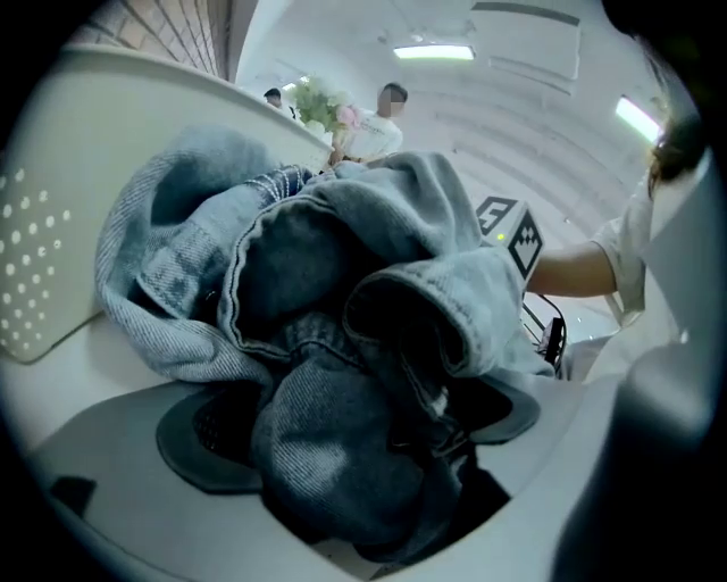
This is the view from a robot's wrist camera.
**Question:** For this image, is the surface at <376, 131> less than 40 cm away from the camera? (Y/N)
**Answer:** N

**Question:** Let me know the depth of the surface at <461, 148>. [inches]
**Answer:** 117 in

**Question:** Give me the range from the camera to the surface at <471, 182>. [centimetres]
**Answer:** 322 cm

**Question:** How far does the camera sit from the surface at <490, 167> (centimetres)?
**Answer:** 290 cm

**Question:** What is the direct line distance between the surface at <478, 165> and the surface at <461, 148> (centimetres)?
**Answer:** 56 cm

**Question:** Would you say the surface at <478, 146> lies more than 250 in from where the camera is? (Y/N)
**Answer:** N

